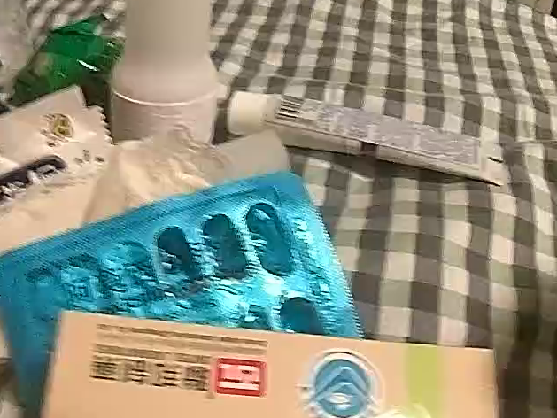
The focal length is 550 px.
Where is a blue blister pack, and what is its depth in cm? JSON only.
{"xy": [181, 255], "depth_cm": 14.7}
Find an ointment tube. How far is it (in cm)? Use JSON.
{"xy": [367, 130], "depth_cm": 20.8}
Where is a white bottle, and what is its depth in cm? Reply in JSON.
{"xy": [165, 34], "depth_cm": 17.5}
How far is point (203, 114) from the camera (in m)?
0.20
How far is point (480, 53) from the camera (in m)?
0.26
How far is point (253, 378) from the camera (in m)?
0.11
